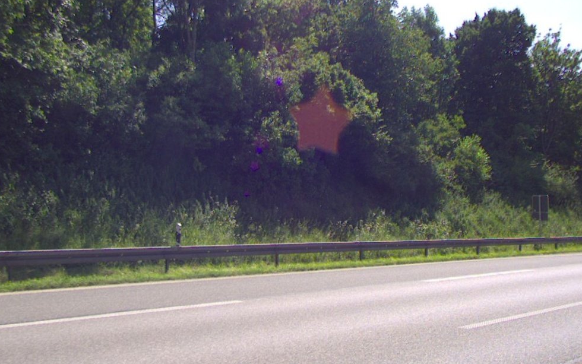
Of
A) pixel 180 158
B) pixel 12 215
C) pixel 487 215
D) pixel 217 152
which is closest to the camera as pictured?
pixel 12 215

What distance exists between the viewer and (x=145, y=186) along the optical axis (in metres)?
20.8

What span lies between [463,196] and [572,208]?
40.5ft

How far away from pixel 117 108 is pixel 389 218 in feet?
45.9

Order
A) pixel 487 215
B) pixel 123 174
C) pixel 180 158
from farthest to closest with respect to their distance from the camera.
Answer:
pixel 487 215
pixel 180 158
pixel 123 174

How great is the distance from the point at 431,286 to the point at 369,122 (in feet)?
53.2

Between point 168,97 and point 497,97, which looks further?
point 497,97

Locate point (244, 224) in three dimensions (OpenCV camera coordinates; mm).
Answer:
(-1767, 1527, 21902)

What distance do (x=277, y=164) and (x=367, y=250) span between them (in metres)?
5.86

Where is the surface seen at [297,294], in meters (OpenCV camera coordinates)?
(0.12, 2.13, 11.47)

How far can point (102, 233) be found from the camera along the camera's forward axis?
16852 mm

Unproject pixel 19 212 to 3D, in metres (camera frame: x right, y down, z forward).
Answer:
(-7.81, 0.82, 16.27)

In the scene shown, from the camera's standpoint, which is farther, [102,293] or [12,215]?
[12,215]

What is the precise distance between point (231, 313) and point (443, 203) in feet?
93.0

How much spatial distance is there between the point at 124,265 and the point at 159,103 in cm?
912

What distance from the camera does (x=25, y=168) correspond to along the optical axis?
18.7 meters

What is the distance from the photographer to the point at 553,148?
183 ft

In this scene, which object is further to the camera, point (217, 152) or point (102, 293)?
point (217, 152)

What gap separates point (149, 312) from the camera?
8957 mm

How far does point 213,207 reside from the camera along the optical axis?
2155 cm

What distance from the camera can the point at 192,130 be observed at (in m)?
22.7

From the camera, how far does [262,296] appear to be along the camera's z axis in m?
11.3

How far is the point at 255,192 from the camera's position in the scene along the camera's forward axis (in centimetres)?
2493
